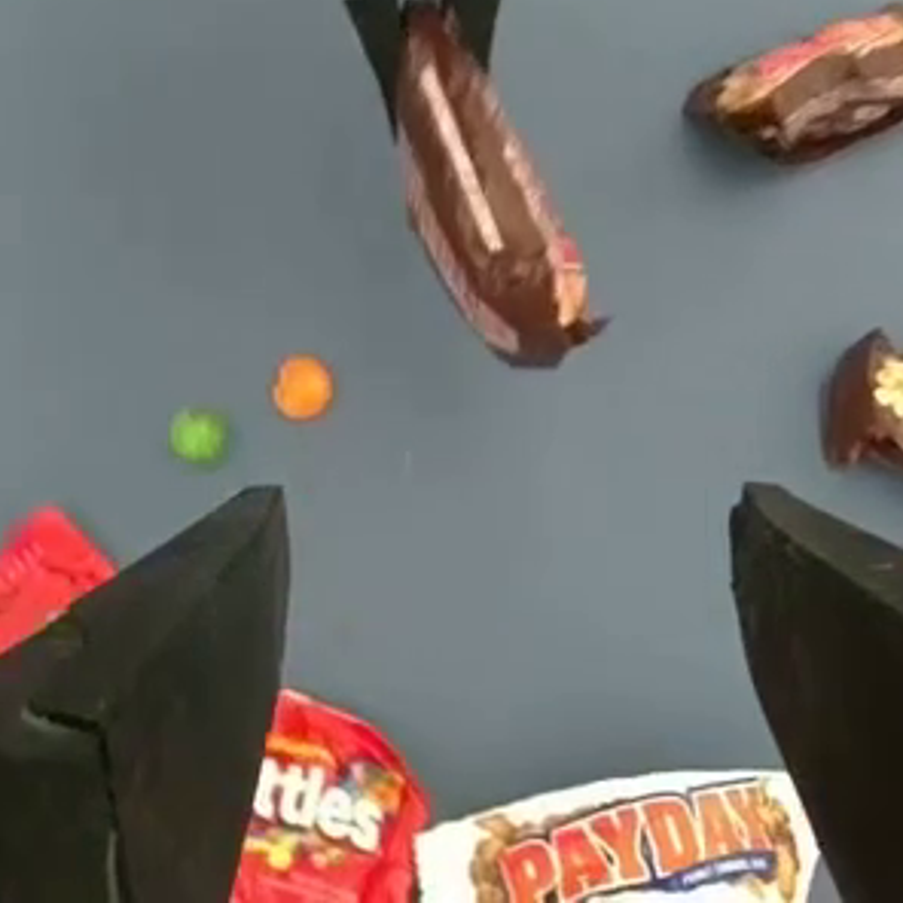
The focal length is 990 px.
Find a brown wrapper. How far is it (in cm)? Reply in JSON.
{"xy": [504, 251], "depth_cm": 20.2}
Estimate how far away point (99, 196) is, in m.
0.285
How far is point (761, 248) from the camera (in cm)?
31.1
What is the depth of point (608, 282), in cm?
29.9
